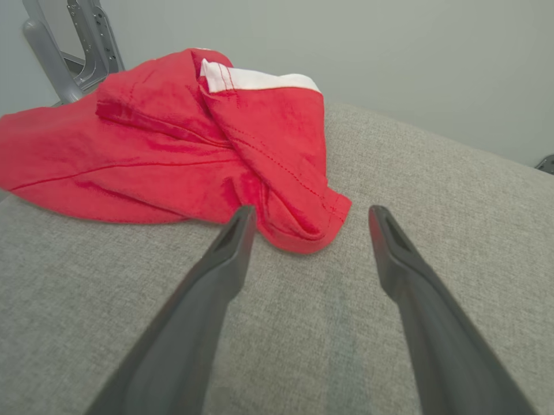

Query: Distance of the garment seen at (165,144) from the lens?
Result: 17 centimeters
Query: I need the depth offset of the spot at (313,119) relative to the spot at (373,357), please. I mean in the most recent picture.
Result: 7 centimeters
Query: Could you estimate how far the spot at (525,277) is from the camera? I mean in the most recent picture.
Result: 15 centimeters
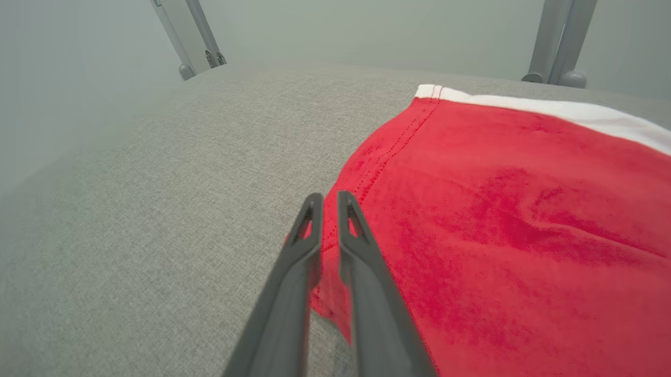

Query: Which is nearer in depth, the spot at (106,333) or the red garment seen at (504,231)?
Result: the red garment seen at (504,231)
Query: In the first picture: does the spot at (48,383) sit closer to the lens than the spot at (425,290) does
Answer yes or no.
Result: no
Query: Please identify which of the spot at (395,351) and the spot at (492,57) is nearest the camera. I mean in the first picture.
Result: the spot at (395,351)
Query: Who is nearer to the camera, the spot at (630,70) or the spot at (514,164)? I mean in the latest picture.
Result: the spot at (514,164)
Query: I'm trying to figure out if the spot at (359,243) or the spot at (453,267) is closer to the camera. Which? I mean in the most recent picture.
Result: the spot at (359,243)
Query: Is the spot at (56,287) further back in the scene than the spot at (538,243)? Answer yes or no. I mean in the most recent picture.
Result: yes
